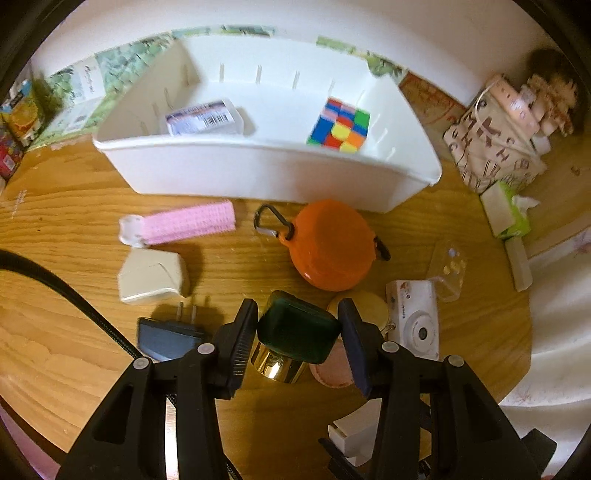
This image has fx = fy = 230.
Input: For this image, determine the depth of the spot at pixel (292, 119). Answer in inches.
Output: ~10.5 in.
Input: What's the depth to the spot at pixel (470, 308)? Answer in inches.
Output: ~9.2 in.
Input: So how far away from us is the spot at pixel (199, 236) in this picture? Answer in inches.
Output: ~7.2 in.
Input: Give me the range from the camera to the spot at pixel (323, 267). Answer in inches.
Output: ~6.2 in.
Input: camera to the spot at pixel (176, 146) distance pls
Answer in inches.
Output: ~5.0 in.
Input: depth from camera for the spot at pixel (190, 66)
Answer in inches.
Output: ~9.1 in.
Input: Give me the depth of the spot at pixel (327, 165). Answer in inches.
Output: ~6.3 in.
